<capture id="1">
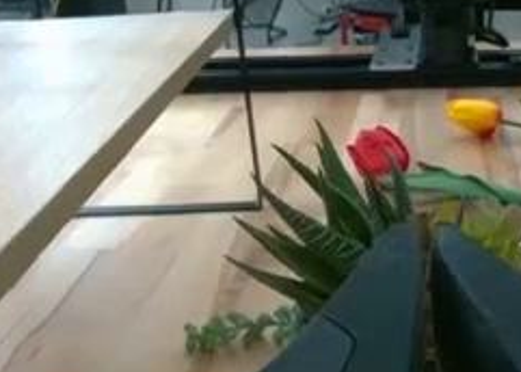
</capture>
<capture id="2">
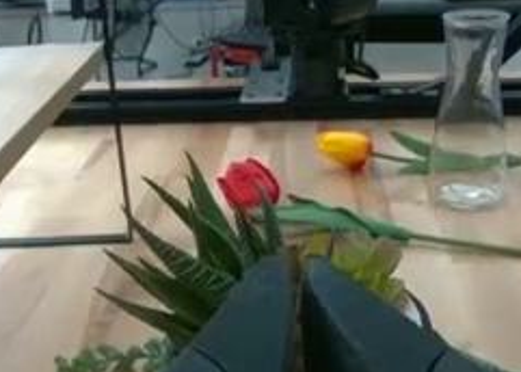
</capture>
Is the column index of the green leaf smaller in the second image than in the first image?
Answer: Yes.
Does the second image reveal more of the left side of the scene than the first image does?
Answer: No.
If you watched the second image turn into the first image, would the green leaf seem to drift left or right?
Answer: Right.
